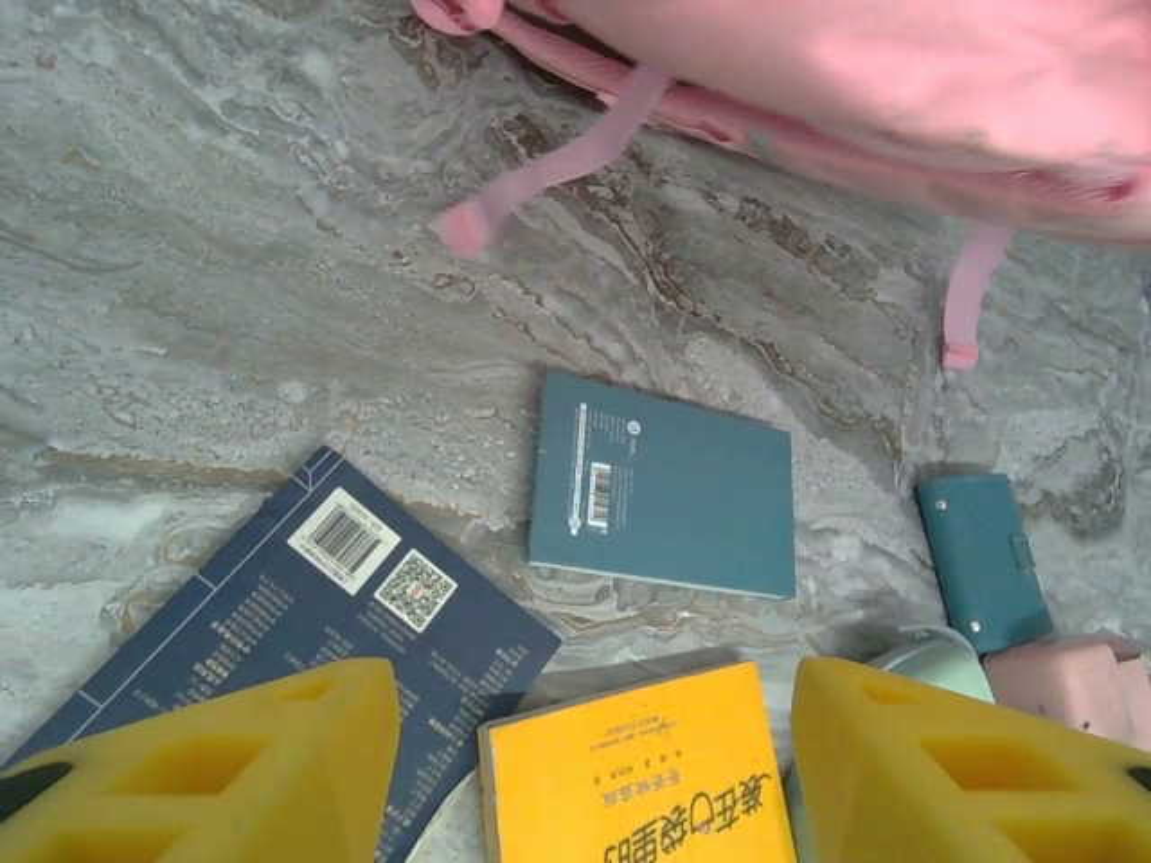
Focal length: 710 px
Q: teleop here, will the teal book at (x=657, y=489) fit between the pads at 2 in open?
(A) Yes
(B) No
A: (B)
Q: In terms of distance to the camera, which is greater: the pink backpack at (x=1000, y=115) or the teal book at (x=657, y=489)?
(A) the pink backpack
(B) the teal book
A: (B)
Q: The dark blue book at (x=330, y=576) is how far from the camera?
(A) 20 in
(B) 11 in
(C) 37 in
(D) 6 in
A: (B)
